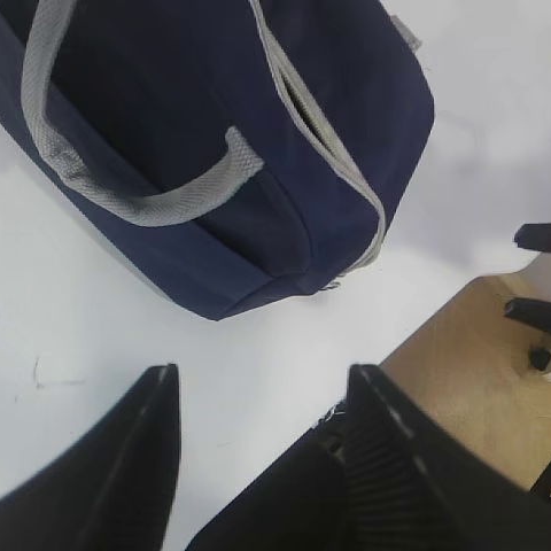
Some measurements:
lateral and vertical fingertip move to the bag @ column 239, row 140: 0.01 m left, 0.04 m up
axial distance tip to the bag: 0.12 m
